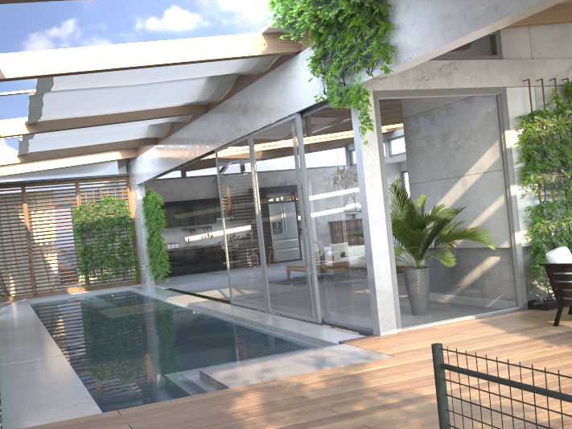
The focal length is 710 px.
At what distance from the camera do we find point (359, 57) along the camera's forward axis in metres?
7.32

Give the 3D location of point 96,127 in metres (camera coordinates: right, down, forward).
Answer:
(-3.47, -1.59, 13.13)

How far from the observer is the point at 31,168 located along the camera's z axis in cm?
1791

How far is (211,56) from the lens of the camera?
847cm

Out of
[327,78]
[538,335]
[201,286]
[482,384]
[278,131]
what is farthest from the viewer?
[201,286]

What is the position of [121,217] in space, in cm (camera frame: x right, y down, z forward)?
(-458, 9, 1989)

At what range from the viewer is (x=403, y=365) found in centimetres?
614

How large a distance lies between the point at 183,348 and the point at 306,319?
1.73m

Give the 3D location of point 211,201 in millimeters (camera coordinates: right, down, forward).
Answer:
(-2357, -403, 22482)

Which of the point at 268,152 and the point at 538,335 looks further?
the point at 268,152

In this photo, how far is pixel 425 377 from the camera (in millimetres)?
5601

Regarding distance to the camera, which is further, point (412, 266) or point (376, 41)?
point (412, 266)

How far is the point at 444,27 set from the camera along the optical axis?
617 centimetres

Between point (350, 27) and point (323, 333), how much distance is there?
3482 millimetres

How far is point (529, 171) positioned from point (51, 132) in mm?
8428

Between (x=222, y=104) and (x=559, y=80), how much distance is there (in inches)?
213

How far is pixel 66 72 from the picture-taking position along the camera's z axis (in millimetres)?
7829

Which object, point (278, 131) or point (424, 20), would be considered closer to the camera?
point (424, 20)

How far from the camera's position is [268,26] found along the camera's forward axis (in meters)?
8.50

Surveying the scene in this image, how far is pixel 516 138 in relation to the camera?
28.1ft

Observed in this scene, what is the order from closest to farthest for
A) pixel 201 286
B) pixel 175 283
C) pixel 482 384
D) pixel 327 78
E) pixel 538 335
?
pixel 482 384 → pixel 538 335 → pixel 327 78 → pixel 201 286 → pixel 175 283

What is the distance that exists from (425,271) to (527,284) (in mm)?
1494

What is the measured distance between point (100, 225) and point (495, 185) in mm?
13590
